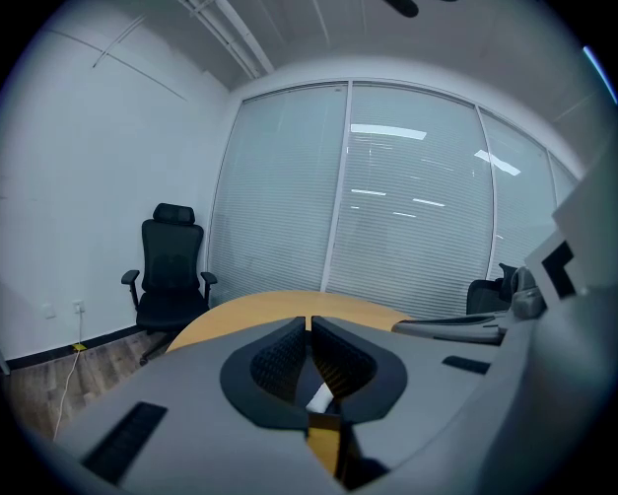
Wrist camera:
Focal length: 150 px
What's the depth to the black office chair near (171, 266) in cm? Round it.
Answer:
approximately 87 centimeters
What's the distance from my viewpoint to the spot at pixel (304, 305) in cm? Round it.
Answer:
approximately 61 centimeters
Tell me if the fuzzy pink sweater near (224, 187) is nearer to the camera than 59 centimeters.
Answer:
can't see any fuzzy pink sweater
